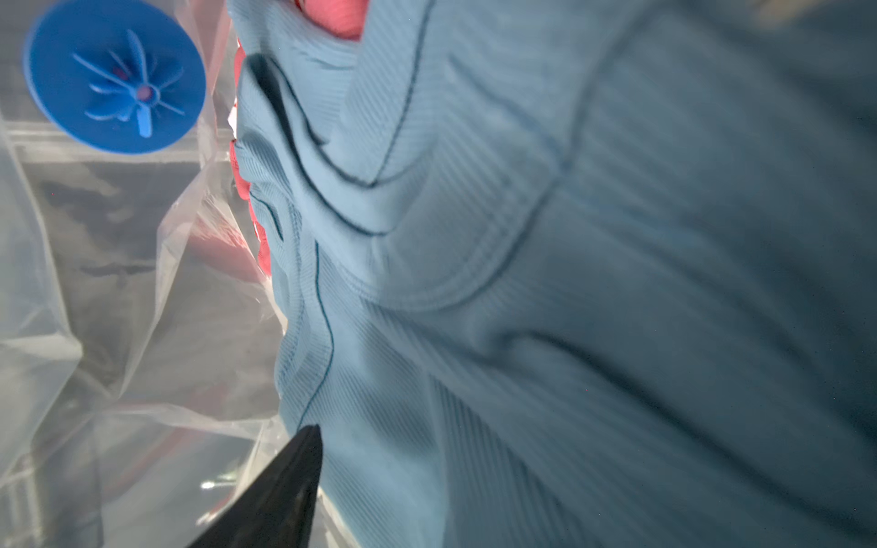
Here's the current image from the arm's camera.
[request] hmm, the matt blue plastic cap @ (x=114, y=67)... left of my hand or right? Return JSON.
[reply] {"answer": "left"}
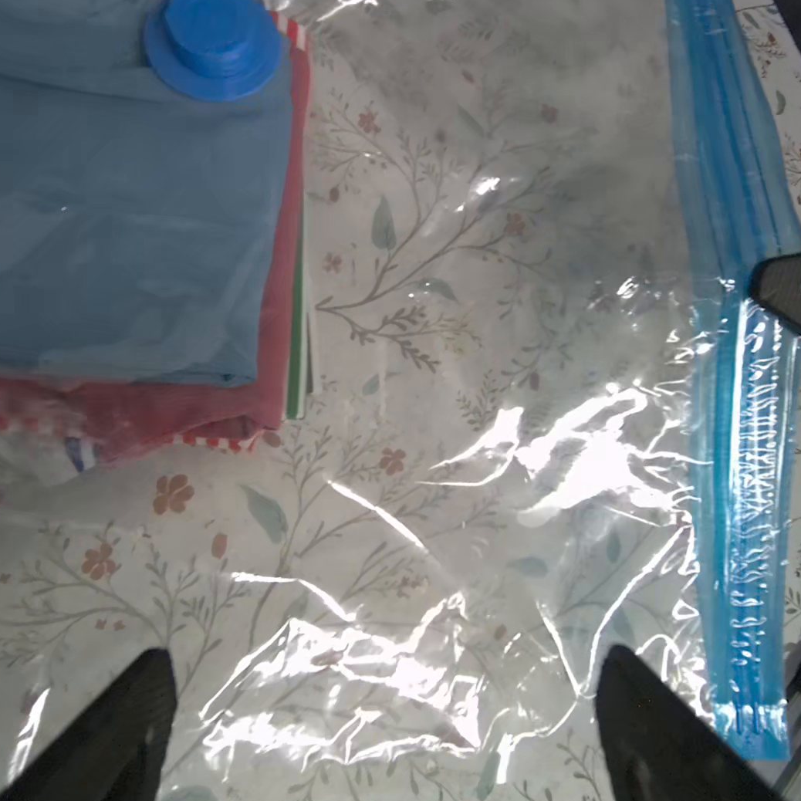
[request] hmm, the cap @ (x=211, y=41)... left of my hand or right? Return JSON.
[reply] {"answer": "left"}
